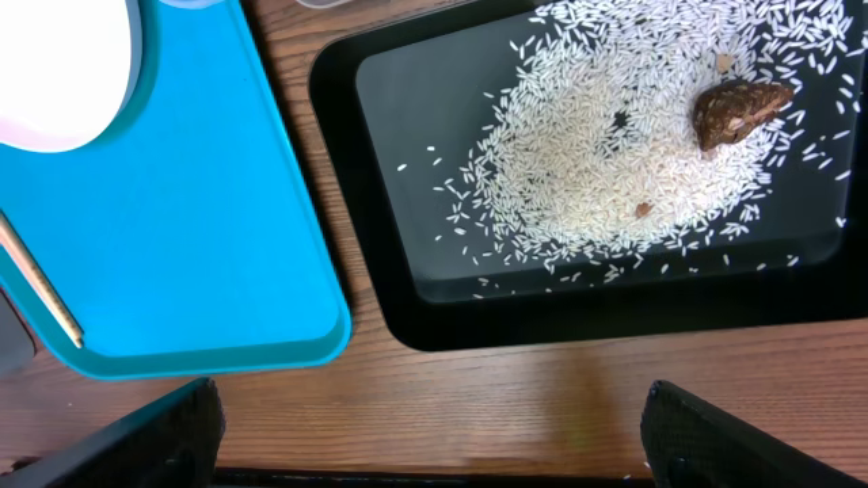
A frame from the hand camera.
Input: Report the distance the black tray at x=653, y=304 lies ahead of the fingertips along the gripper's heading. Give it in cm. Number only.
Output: 15.4
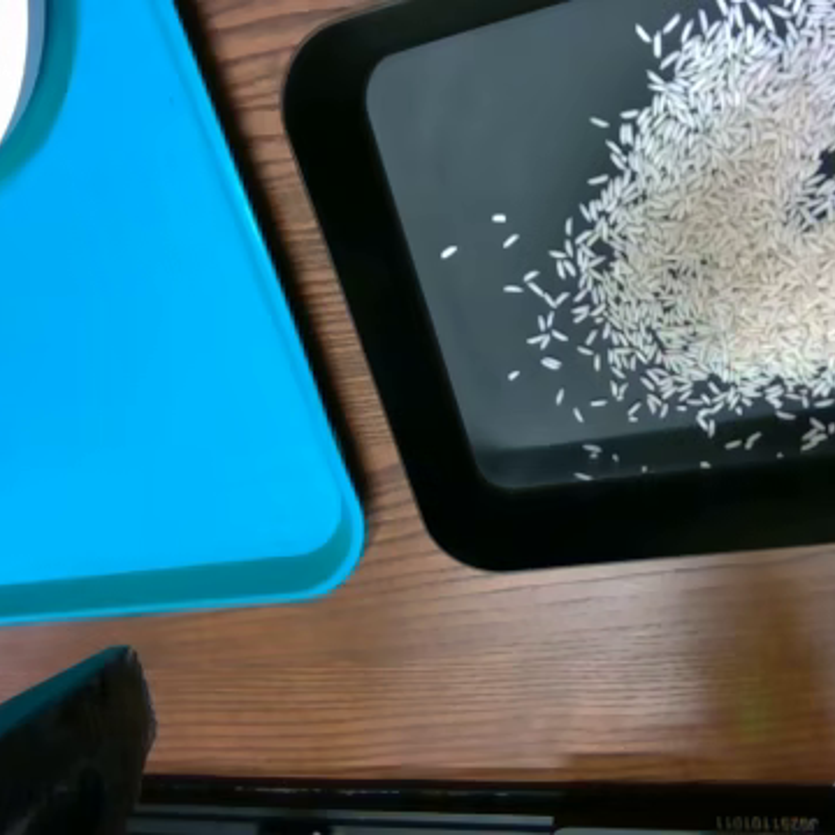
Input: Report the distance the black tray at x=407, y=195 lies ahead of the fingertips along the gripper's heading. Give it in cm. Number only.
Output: 19.3
